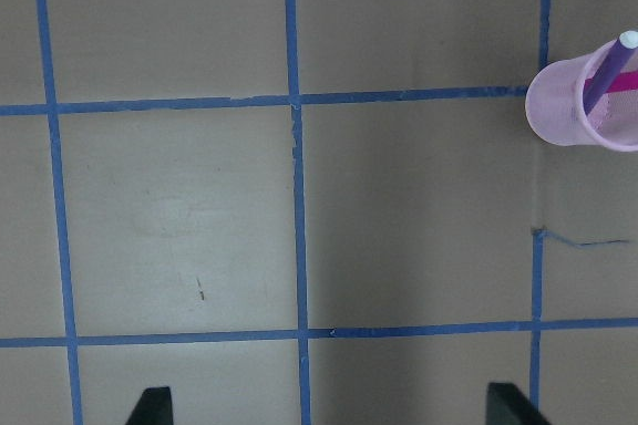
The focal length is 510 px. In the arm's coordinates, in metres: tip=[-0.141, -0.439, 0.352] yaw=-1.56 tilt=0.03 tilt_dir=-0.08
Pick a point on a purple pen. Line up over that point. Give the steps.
Purple pen: pixel (621, 49)
Spot straight below the gripper: (300, 238)
Offset right in the image ≈ 0.243 m
Offset up in the image ≈ 0.155 m
Image right, in the arm's axes = (cos(yaw), sin(yaw)) = (cos(-1.56), sin(-1.56)) = (0.011, -1.000)
Image up, in the arm's axes = (-sin(yaw), cos(yaw)) = (1.000, 0.011)
Move = offset right × image right + offset up × image up = 0.243 × (0.011, -1.000) + 0.155 × (1.000, 0.011) = (0.158, -0.241) m
Goal = tip + move = (-0.141, -0.439) + (0.158, -0.241) = (0.017, -0.680) m
Length of the move = √(0.158² + (-0.241)²) = 0.288 m
Lined up to begin with (within 0.02 m)? 0.288 ≥ 0.02, so no
